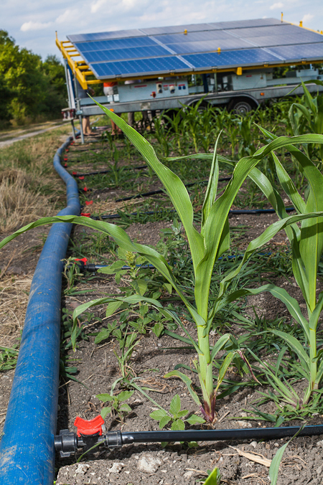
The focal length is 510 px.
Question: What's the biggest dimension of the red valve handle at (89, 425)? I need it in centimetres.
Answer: 5

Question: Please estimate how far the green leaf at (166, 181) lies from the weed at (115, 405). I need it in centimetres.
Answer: 44

